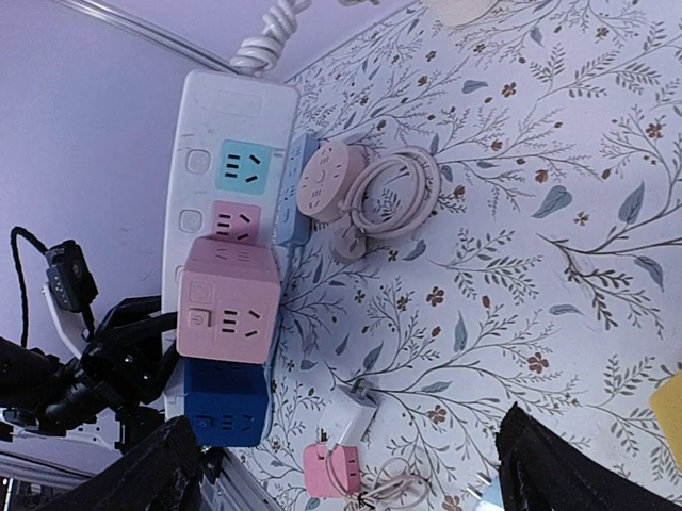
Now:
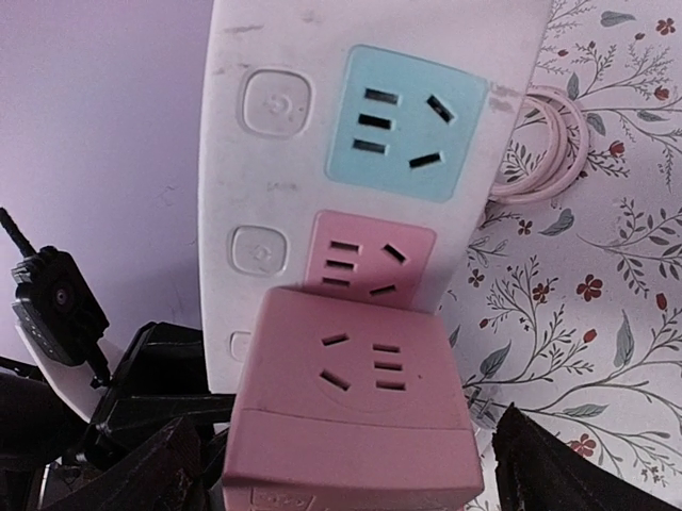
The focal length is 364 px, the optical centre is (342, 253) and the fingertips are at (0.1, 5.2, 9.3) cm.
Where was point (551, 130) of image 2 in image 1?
[412, 180]
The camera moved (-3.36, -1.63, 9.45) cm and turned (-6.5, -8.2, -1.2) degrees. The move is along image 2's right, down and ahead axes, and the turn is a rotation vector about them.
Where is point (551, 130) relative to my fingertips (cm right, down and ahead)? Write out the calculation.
In image 1: (412, 180)
Lens distortion: too large to triangulate
Estimated depth ~ 21.7 cm
Right of the camera ~ 14.7 cm
Down from the camera ~ -8.7 cm
Offset = (right, down, depth) - fingertips = (14.7, -8.7, 21.7) - (0.1, 5.2, 9.3) = (14.6, -13.9, 12.4) cm
Between the fingers? no
